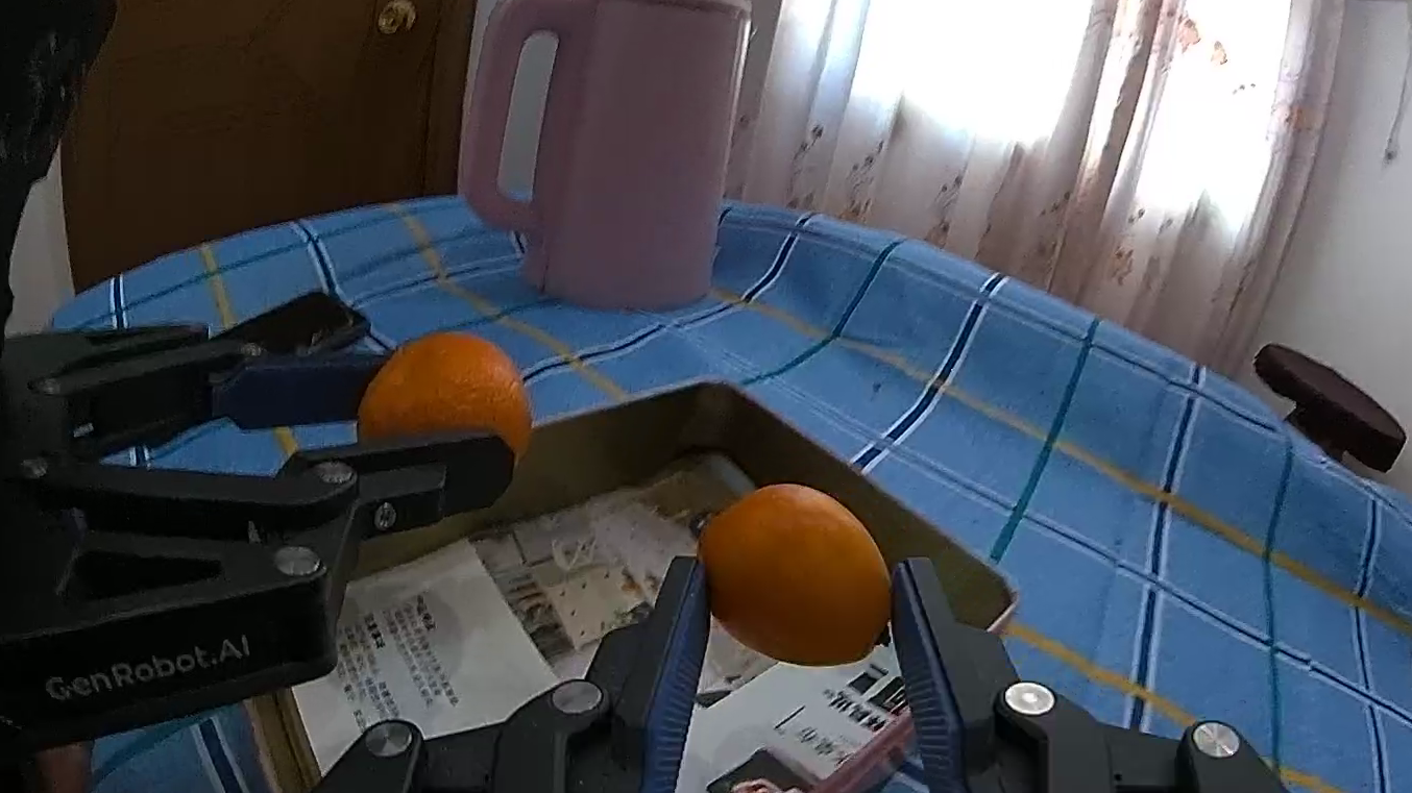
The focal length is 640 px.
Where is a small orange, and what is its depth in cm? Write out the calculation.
Position in the image: (797, 574)
Endpoints: (775, 485), (816, 665)
Size in pixels = √((816 − 775)² + (665 − 485)²) = 185 px
Physical size ≈ 3.4 cm
Depth = focal length × physical size ÷ size in pixels = 640 × 3.4 ÷ 185 = 11.8 cm
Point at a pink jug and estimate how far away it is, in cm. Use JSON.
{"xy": [617, 221], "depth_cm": 38.4}
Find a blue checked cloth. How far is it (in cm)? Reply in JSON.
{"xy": [1191, 560], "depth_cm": 28.4}
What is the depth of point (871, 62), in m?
1.006
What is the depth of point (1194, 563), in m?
0.283
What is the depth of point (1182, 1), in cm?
111.8
